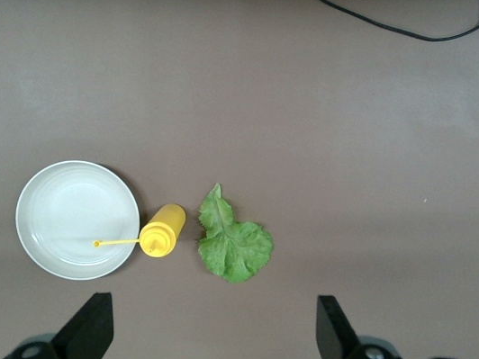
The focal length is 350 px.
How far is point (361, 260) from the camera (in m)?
0.615
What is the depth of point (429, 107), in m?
0.592
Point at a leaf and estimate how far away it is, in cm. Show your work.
Location: (235, 249)
Edges: (200, 213), (257, 270)
Size in the image = √((257 − 200)² + (270 − 213)²) = 81 px
Actual size ≈ 14.0 cm
Depth = focal length × actual size ÷ size in the image = 350 × 14.0 ÷ 81 = 60.5 cm
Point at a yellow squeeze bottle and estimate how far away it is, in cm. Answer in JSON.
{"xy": [159, 234], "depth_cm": 44.5}
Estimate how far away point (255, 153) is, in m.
0.589
